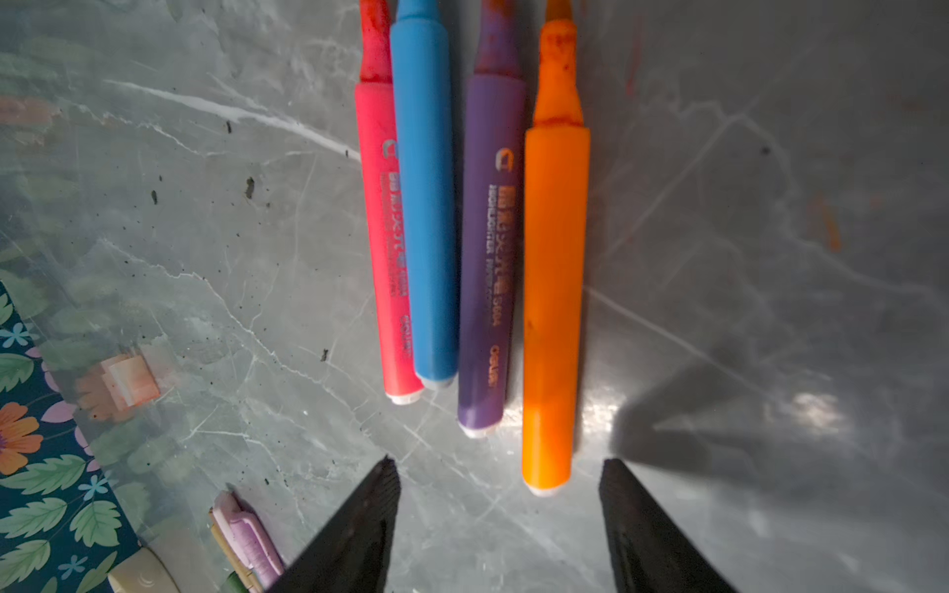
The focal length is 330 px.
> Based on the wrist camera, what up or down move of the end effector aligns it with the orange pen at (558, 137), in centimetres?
up: 8.2
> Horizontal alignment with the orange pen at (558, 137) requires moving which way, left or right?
right
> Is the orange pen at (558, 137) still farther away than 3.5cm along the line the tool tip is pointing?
No.
